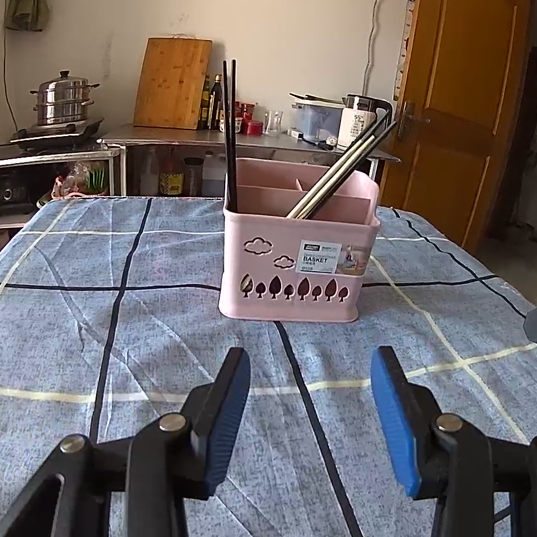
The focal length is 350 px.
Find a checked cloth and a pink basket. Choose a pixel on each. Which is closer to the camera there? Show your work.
Checked cloth: at (88, 341), depth ≈ 25.8 cm
Pink basket: at (300, 257), depth ≈ 31.9 cm
Depths: 25.8 < 31.9
Closer: checked cloth
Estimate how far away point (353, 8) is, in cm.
140.2
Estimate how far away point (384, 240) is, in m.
0.571
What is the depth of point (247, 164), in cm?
35.8
